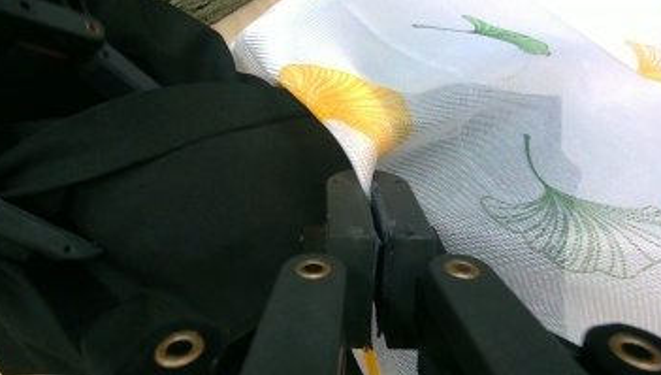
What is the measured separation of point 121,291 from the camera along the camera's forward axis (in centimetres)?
14.8

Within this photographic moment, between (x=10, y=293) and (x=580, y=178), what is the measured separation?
221mm

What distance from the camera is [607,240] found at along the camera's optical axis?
15.6 centimetres

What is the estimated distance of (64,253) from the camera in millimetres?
143

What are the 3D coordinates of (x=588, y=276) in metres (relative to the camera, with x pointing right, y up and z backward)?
(0.090, -0.031, -0.144)

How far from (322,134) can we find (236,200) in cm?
4.5

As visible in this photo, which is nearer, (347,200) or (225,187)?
(347,200)

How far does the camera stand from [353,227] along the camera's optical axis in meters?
0.085

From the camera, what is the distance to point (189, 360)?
56 mm

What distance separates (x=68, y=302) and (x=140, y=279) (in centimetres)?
2.3

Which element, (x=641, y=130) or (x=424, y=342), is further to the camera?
(x=641, y=130)

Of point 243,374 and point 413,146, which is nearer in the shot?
point 243,374

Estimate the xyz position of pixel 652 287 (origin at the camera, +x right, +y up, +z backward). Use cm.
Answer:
(11.3, -3.5, -14.4)

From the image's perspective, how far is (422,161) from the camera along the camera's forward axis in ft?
0.551

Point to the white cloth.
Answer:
[539, 123]

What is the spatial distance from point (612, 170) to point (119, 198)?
20.1 centimetres

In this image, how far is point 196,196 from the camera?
0.504ft

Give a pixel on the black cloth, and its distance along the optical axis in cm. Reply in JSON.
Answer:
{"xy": [162, 198], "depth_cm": 15.2}

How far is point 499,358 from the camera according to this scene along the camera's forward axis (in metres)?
0.053
